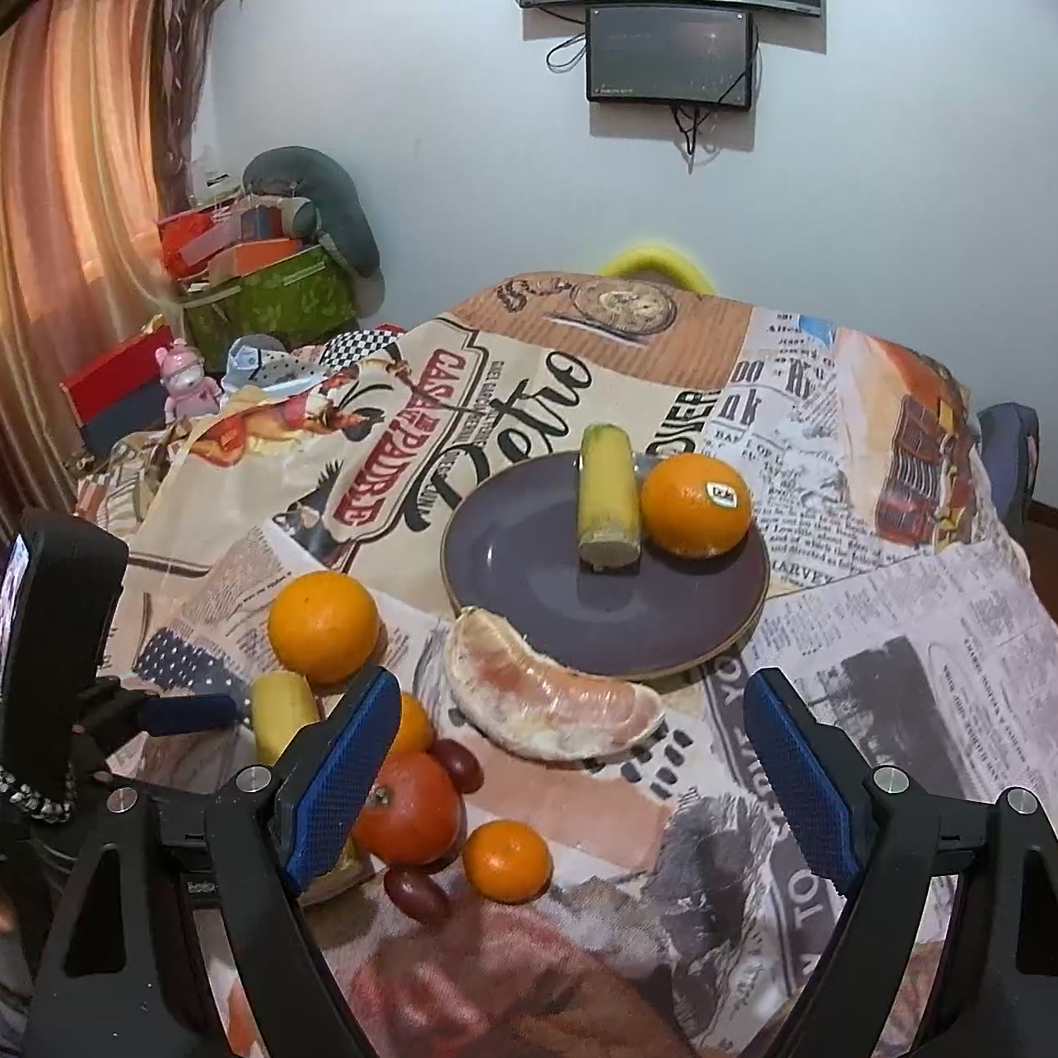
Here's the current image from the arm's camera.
To keep a tool well away from the tomato at <412, 808>, on which side of the orange at <694, 505> should it wait, right or left in the image?
Right.
Does moving the orange at <694, 505> a short way to the left in the image take it farther from the tomato at <412, 808>?
No.
After a top-bottom mirror of this image, would the part of the printed newspaper-style cloth at <871, 659> sit in the right or left half?
Right.
If a lamp at the camera lit two equally pale objects, which would get less light, the orange at <694, 505> or the tomato at <412, 808>?
The orange.
